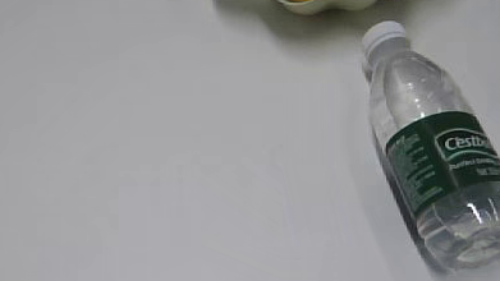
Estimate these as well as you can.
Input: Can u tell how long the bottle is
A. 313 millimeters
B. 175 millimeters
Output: B
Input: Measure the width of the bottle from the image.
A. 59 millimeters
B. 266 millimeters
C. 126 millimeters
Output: A
